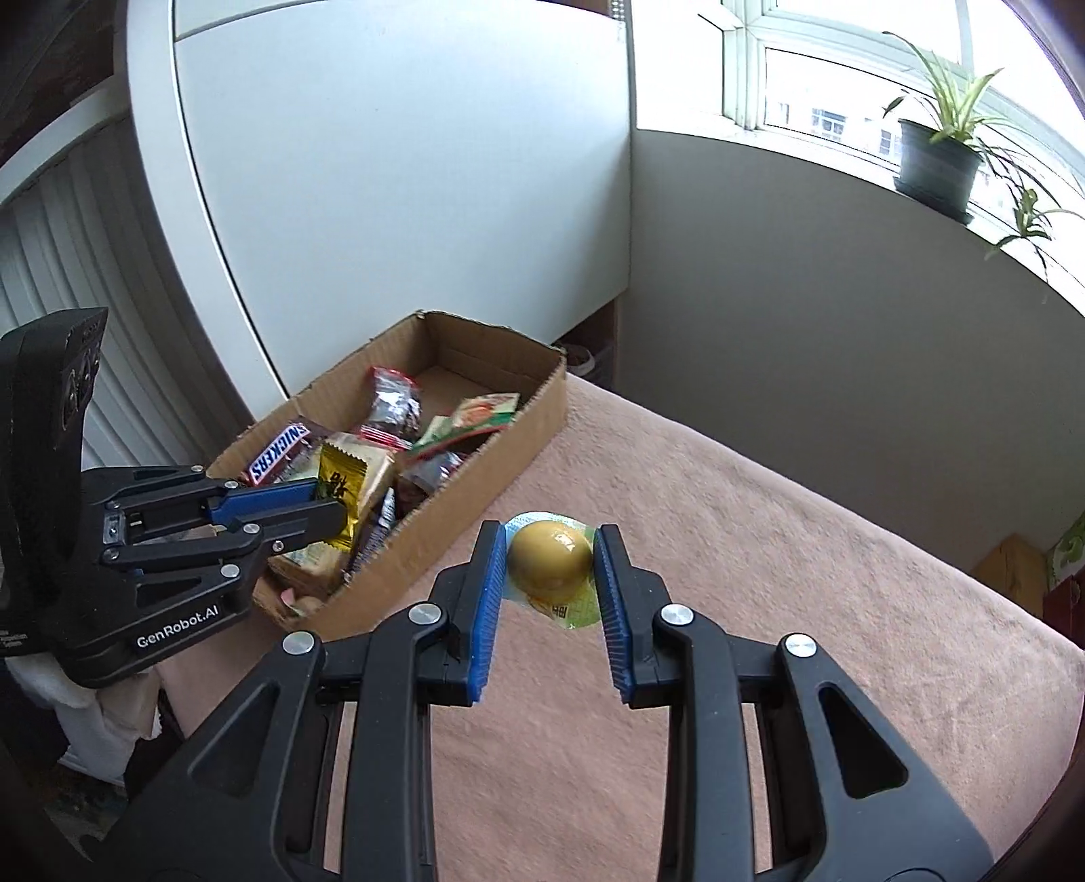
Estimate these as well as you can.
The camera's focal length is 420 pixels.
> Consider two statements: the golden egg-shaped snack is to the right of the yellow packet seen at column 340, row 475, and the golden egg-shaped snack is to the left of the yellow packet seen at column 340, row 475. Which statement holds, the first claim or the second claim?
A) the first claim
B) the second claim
A
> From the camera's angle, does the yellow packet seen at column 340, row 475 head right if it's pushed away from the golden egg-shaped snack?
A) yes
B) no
B
